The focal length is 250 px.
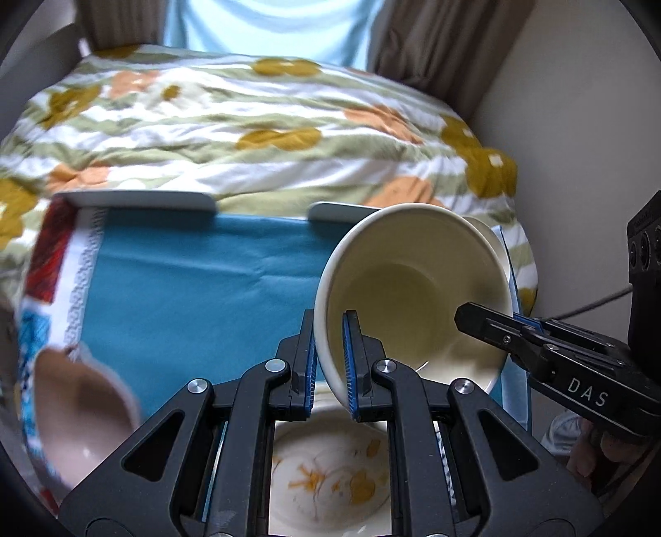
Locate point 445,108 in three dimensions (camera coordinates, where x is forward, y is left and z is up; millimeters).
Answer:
(960, -533, 668)

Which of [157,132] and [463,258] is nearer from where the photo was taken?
[463,258]

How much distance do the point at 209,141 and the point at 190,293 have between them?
0.492 metres

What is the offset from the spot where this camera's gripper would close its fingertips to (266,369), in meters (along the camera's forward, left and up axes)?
(-0.055, 0.021, -0.004)

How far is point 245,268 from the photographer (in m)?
0.260

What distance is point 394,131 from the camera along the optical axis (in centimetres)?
73.6

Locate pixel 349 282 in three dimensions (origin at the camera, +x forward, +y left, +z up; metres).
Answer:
(0.140, -0.011, -0.017)

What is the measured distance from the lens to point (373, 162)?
603 mm

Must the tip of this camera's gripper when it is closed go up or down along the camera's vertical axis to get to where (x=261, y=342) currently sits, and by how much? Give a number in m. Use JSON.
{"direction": "down", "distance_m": 0.053}

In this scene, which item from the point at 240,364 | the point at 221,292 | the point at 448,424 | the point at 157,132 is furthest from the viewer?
the point at 157,132

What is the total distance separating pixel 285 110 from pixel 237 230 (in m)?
0.566

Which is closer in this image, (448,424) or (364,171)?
(448,424)

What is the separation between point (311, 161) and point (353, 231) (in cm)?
47.8

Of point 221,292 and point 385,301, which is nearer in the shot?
point 385,301

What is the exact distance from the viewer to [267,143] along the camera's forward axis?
0.528 m

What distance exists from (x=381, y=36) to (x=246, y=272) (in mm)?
1256

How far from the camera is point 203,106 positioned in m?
0.609

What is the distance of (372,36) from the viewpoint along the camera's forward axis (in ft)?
2.961

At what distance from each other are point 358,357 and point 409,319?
8.4cm

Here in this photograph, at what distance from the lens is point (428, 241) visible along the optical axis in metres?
0.140

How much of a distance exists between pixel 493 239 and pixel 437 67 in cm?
109.6

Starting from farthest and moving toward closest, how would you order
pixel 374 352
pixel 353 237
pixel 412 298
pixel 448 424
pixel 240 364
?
pixel 240 364 → pixel 412 298 → pixel 353 237 → pixel 374 352 → pixel 448 424

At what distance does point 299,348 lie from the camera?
8.9cm

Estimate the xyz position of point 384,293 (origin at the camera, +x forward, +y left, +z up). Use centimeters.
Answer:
(15.3, -3.3, -2.5)

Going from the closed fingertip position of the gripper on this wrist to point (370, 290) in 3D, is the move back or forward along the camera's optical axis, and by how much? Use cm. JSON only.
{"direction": "forward", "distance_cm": 2.0}

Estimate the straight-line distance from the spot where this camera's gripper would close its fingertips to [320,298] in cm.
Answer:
3.6

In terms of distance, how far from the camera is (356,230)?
0.369 ft
